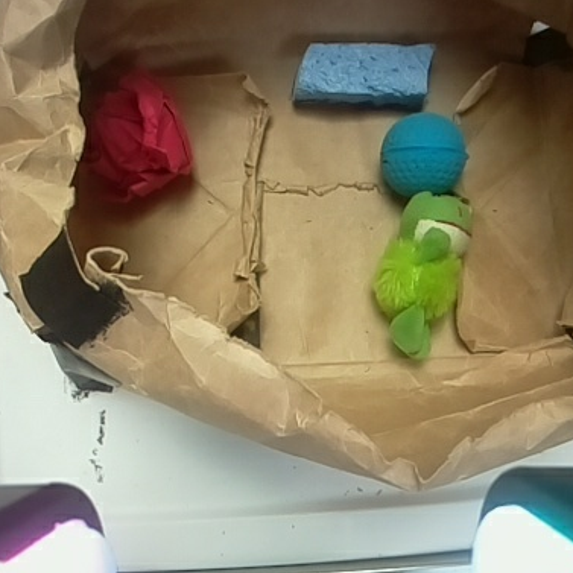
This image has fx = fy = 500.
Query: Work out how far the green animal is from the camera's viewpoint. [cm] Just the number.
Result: 22.3
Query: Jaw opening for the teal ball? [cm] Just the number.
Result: 3.9
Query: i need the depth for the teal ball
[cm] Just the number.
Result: 22.3
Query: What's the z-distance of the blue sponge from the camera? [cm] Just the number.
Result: 24.0
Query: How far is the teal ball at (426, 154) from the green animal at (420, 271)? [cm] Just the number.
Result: 5.3
